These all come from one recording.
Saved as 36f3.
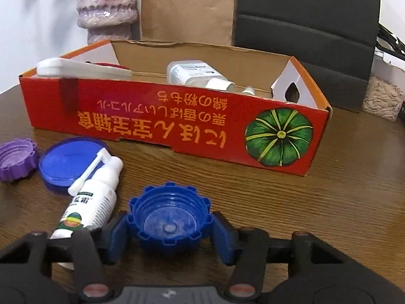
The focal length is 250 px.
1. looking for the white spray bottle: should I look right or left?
Left.
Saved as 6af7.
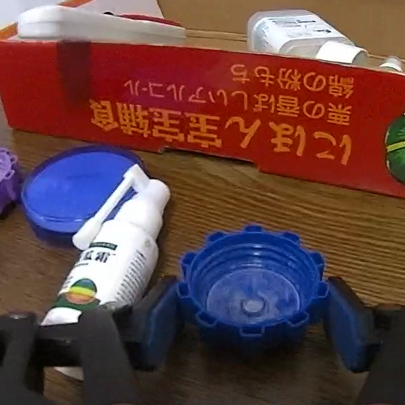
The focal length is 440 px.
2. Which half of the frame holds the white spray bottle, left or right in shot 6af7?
Left.
